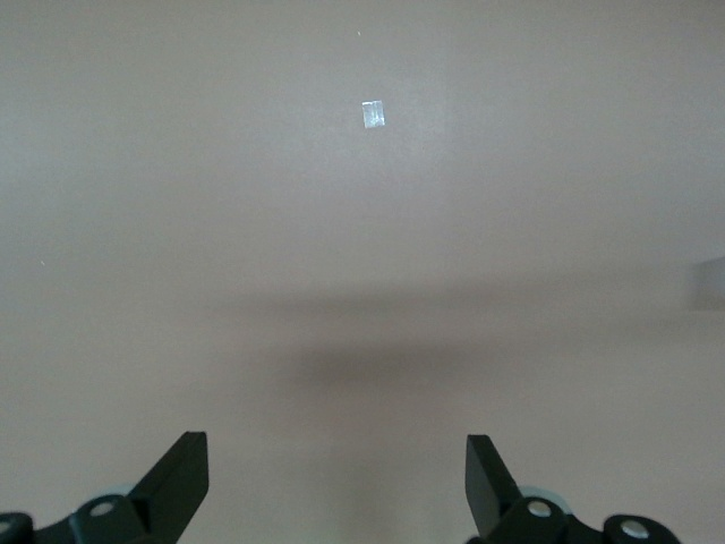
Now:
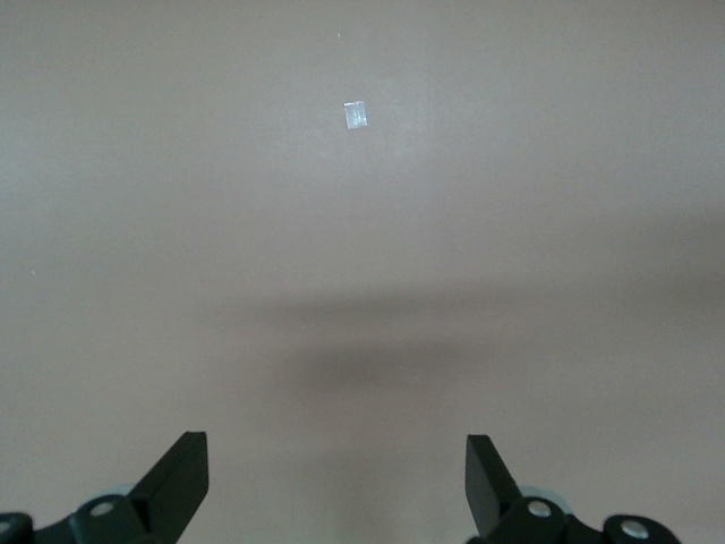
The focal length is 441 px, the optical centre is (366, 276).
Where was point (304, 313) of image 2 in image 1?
[314, 312]
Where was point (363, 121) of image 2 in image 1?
[380, 121]
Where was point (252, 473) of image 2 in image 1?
[256, 470]
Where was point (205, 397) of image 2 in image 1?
[212, 393]
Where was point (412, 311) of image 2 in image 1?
[423, 312]
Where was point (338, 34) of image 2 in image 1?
[358, 32]
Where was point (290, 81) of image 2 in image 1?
[308, 78]
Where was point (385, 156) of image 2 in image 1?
[401, 157]
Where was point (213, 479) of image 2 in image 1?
[214, 479]
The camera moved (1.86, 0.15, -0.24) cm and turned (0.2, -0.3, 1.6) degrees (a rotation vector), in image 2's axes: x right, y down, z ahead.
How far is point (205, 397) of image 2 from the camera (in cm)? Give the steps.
Match in image 1: (212, 393)
Lens distortion: small
Corrected for the turn = (212, 393) rotated by (-0.2, 0.3, -1.6) degrees = (218, 399)
Shift in x = 218 - 205 = 13 px
Pixels from centre = 218 - 366 = -148 px
Depth = (focal length * move right - pixels from centre * move ahead) / shift = (441 * 1.86 - (-148) * (-0.24)) / 13 = (820.26 - 35.52) / 13 = 784.74 / 13 = 60.4 cm
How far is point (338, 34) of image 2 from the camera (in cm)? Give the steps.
Match in image 1: (358, 32)
Lens distortion: small
Corrected for the turn = (358, 32) rotated by (-0.2, 0.3, -1.6) degrees = (354, 34)
Shift in x = 354 - 338 = 16 px
Pixels from centre = 354 - 366 = -12 px
Depth = (focal length * move right - pixels from centre * move ahead) / shift = (441 * 1.86 - (-12) * (-0.24)) / 16 = (820.26 - 2.88) / 16 = 817.38 / 16 = 51.1 cm
